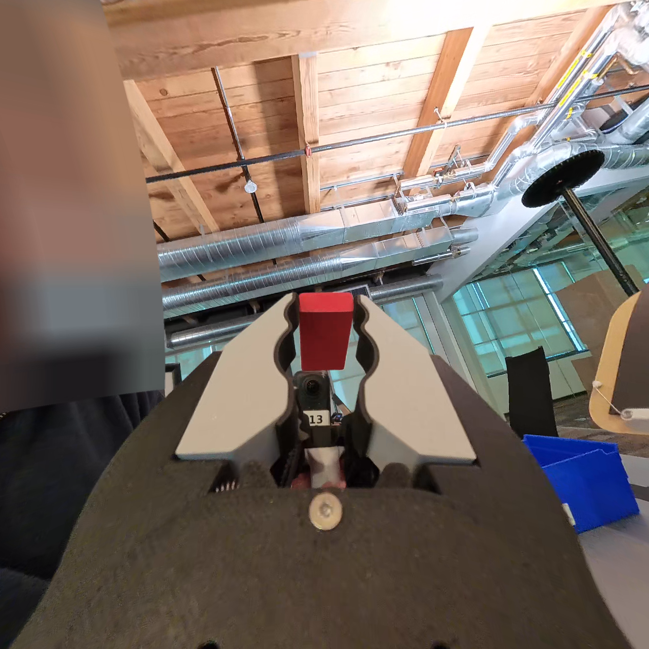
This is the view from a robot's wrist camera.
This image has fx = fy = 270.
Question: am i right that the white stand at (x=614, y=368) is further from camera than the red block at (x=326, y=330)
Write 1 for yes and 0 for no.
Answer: 1

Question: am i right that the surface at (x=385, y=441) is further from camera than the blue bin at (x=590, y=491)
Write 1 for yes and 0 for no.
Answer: 0

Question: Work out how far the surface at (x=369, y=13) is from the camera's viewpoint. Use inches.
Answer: 58.2 inches.

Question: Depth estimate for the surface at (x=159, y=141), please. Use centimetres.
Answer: 214.6 centimetres.

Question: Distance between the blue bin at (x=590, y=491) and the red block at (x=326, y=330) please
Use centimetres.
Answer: 56.3 centimetres.

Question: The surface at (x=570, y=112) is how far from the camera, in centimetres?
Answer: 265.1 centimetres.

